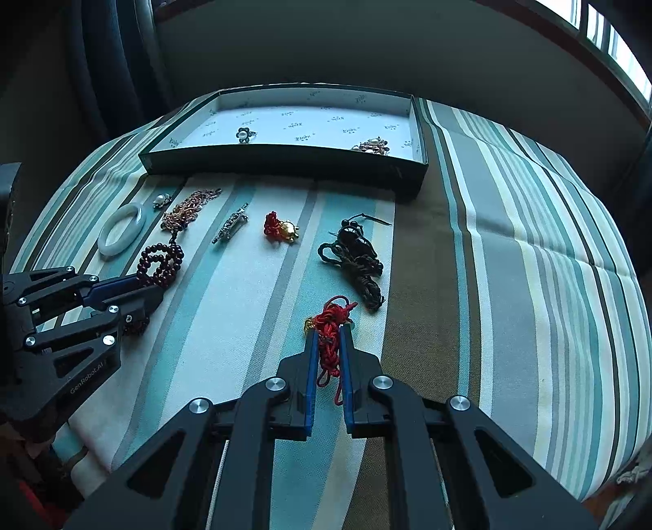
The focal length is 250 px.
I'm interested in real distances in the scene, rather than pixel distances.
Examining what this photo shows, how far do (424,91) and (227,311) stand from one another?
79.5cm

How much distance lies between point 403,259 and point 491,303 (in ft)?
0.25

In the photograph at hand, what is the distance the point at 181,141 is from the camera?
0.28 meters

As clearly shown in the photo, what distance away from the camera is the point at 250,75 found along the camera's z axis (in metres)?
0.61

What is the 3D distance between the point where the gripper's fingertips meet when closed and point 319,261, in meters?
0.06

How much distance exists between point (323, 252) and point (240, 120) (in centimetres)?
28.1

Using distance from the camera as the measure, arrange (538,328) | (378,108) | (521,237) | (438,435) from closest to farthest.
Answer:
1. (438,435)
2. (538,328)
3. (521,237)
4. (378,108)

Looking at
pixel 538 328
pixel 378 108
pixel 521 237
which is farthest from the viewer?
pixel 378 108

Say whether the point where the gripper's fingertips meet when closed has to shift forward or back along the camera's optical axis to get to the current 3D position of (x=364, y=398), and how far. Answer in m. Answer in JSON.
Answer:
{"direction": "back", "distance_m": 0.054}

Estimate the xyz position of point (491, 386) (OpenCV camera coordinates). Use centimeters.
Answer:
(10.4, 7.2, 12.2)

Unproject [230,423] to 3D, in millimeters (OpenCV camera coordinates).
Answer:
(-31, 47, 63)

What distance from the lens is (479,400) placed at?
4.66 inches

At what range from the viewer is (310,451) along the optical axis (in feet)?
0.36

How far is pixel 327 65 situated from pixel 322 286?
2.467 feet

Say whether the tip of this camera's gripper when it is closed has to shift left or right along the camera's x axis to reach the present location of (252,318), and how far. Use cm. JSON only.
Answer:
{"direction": "left", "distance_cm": 5.0}

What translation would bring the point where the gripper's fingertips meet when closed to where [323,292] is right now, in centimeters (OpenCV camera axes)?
(-0.5, -2.4, 3.2)

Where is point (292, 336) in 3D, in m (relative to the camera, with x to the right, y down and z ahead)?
(-0.022, 0.038, 0.145)

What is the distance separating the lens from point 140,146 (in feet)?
0.99

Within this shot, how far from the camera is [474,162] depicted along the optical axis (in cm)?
25.3

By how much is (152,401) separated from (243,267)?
118 mm

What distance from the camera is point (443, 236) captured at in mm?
184

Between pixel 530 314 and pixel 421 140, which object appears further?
pixel 421 140

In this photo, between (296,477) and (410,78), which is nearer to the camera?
(296,477)

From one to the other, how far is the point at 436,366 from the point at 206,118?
457 mm

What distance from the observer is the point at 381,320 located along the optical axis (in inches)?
5.90

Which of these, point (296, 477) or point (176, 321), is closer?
point (296, 477)

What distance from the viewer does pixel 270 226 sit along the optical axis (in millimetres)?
182
